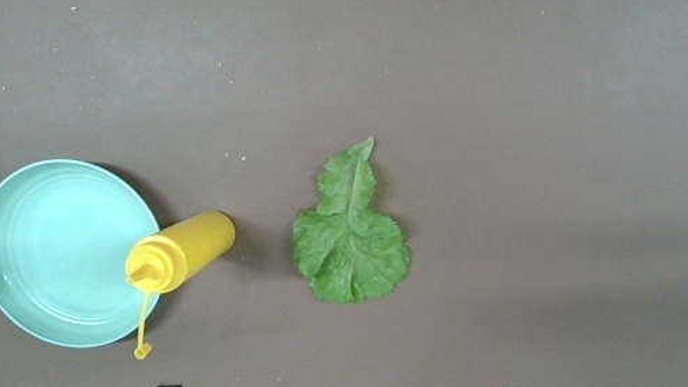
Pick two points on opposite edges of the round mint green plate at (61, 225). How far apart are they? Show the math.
Real size ~ 19.6 cm
Edges: (44, 338), (82, 161)
Size in the image = sqrt((82 - 44)**2 + (338 - 161)**2) = 181 px
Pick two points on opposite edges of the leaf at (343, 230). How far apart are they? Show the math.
Real size ~ 14.4 cm
Edges: (323, 166), (366, 298)
Size in the image = sqrt((366 - 323)**2 + (298 - 166)**2) = 139 px
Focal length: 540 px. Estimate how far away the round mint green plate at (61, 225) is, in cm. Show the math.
Distance from the camera = focal length * real size / size in the image = 540 * 19.6 / 181 = 58.5 cm
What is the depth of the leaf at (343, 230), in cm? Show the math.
Distance from the camera = focal length * real size / size in the image = 540 * 14.4 / 139 = 55.9 cm
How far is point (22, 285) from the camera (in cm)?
56.9
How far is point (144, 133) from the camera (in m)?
0.546
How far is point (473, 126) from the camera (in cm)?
53.1
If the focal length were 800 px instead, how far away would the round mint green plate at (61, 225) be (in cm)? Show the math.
Distance from the camera = focal length * real size / size in the image = 800 * 19.6 / 181 = 86.6 cm
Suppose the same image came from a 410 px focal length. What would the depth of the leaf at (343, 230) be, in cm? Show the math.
Distance from the camera = focal length * real size / size in the image = 410 * 14.4 / 139 = 42.5 cm
